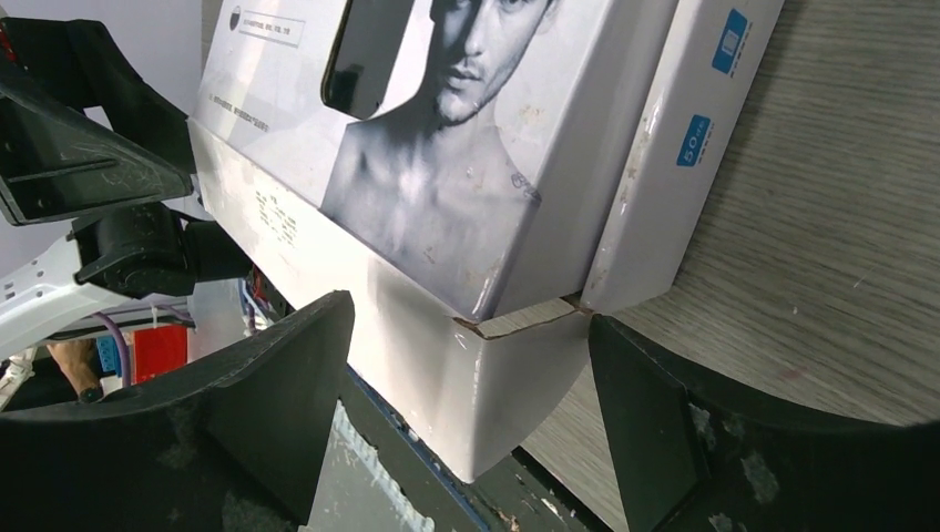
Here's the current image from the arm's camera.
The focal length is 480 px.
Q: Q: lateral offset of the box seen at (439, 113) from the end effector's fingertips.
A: Left by 0.7 cm
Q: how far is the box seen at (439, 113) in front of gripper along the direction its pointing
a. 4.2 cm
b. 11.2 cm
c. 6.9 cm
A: a. 4.2 cm
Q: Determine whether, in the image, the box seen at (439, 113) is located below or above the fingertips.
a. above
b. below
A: a. above
